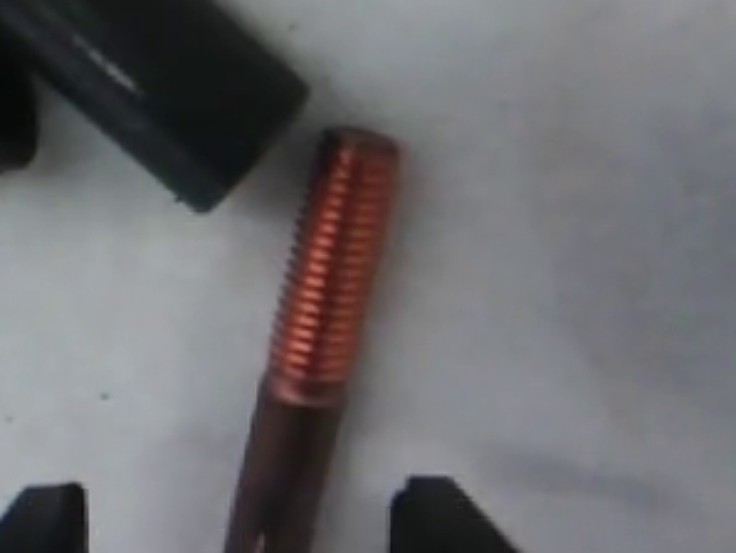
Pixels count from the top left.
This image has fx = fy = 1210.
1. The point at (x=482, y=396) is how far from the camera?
About 14.4 cm.
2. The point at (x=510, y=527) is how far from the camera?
About 15.0 cm.
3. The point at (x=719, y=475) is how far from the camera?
About 14.6 cm.
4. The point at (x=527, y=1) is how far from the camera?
About 12.9 cm.
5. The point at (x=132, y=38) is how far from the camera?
About 11.6 cm.
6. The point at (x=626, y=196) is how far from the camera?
About 13.6 cm.
